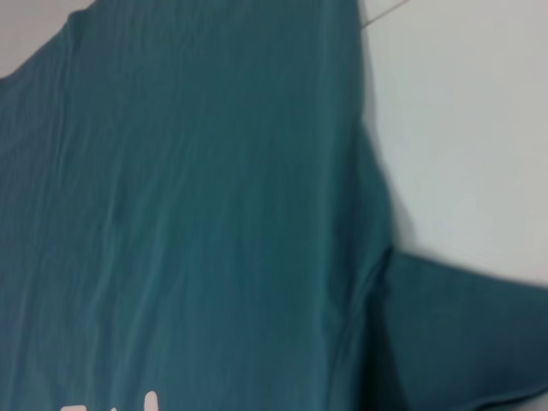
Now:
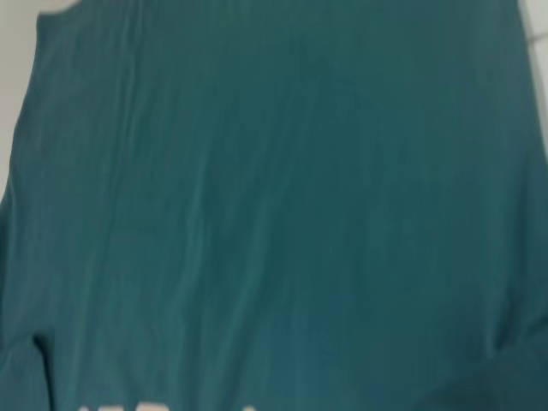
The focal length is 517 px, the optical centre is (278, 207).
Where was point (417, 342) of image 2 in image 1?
[279, 300]
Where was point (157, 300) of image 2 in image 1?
[77, 311]
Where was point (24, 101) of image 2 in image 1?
out of view
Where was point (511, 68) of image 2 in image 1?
[349, 51]
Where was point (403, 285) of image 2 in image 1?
[269, 253]
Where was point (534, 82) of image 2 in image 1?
[366, 58]
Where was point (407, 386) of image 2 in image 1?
[271, 341]
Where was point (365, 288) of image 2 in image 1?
[240, 262]
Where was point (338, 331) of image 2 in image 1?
[219, 306]
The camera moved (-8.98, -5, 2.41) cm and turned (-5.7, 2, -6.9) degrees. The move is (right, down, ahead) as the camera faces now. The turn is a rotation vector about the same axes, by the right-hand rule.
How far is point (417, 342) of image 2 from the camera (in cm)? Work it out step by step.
In image 1: (279, 300)
Lens distortion: small
Without the rotation = (279, 300) rotated by (5.7, -2, 6.9) degrees = (253, 246)
Parallax in x = 253 − 417 = -164 px
Pixels from centre = 253 − 278 = -25 px
Depth = (focal length × move right − pixels from centre × move ahead) / parallax = (517 × (-8.98) − (-25) × 2.41) / (-164) = (-4642.66 − (-60.25)) / (-164) = -4582.41 / (-164) = 27.9 cm
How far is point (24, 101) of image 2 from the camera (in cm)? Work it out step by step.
In image 1: out of view, so can't triangulate
Depth ≈ 61.3 cm
